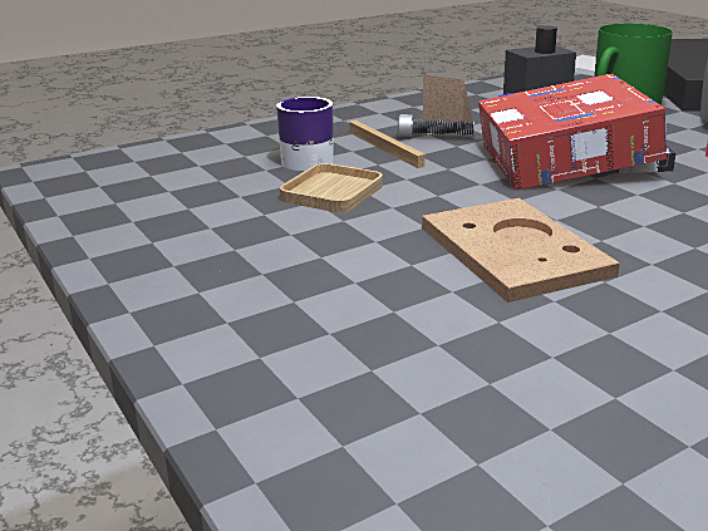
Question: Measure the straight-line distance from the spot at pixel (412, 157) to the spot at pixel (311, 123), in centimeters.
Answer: About 10.2cm

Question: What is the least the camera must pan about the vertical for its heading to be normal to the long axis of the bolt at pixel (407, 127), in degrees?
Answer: About 10°

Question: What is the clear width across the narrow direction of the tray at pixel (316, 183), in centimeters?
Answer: About 6.4cm

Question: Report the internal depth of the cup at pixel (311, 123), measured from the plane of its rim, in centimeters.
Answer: About 5.4cm

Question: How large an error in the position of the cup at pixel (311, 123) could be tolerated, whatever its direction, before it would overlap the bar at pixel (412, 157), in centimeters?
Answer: About 5.4cm

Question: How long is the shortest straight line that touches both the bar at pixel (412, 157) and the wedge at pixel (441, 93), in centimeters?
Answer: About 6.5cm

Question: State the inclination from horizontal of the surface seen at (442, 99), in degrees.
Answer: About 90°

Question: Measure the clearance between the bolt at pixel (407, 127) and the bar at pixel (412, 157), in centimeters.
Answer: About 2.1cm

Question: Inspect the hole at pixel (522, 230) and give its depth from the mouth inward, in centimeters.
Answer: About 0.7cm

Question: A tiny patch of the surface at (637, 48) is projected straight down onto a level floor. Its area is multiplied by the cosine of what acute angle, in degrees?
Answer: About 90°

